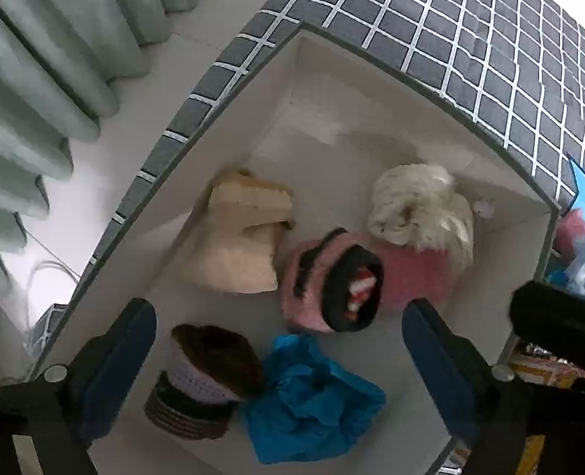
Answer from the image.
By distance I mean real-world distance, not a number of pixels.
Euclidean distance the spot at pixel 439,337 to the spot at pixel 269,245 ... 13.4 centimeters.
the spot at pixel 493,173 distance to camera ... 19.1 centimeters.
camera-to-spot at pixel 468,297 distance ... 22.7 centimeters.
